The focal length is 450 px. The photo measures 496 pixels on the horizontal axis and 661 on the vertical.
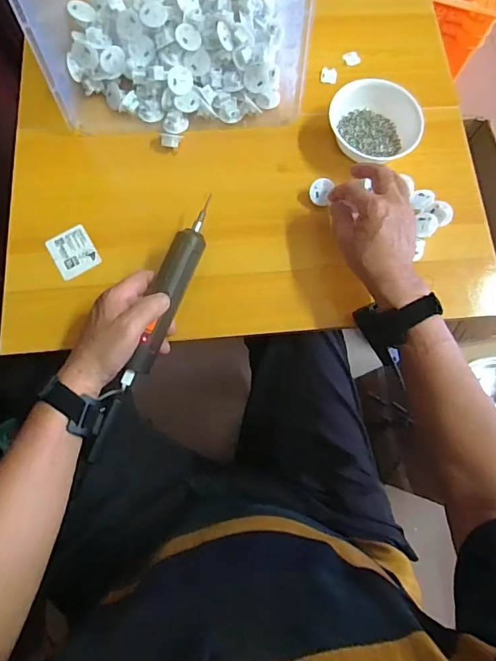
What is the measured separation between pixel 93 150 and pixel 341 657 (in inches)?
22.79

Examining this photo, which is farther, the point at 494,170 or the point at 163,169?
the point at 494,170

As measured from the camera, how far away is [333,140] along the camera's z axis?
1.851ft

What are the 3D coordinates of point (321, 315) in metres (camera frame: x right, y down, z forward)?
(0.087, -0.019, 0.534)

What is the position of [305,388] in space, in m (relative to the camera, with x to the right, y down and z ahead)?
(0.071, 0.069, 0.556)

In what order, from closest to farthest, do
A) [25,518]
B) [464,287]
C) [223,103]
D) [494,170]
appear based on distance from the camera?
[25,518], [464,287], [223,103], [494,170]

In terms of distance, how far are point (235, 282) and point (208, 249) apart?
0.177 ft

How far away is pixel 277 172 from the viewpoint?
1.872 ft

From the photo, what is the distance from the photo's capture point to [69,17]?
52.7 cm

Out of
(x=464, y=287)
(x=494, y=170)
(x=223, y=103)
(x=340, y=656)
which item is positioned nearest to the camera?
(x=340, y=656)

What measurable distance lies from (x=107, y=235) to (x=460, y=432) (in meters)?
0.447

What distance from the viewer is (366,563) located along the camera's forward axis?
42.0cm

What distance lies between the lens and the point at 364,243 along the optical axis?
0.456 m

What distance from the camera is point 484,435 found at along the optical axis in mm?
395

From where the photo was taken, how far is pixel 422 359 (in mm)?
432

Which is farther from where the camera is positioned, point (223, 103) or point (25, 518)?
point (223, 103)

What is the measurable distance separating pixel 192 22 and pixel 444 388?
0.511 metres

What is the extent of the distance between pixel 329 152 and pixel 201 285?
23.8 cm

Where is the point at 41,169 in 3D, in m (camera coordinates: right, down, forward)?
(-0.261, -0.206, 0.567)

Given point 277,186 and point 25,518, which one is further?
point 277,186

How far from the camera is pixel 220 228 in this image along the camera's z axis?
560mm

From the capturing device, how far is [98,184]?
0.572m

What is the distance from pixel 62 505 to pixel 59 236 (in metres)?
0.308
